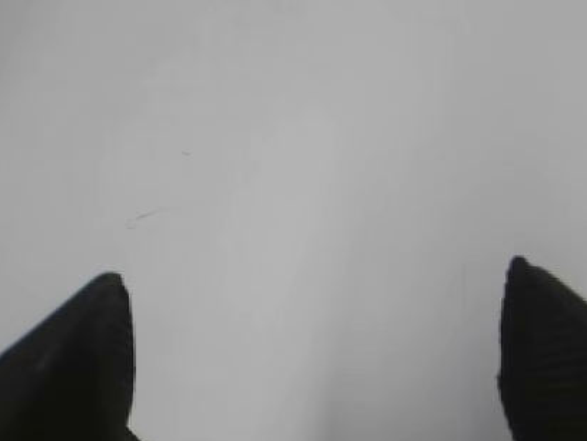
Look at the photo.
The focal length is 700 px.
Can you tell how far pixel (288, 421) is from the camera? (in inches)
The camera is 13.1 in from pixel (288, 421).
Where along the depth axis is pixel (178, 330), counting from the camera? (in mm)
It's about 361 mm away.
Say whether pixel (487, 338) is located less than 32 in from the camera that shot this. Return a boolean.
true
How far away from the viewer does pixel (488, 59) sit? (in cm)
It's roughly 43.2 cm from the lens.
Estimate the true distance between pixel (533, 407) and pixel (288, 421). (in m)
Looks like 0.240 m.
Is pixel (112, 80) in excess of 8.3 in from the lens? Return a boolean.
true
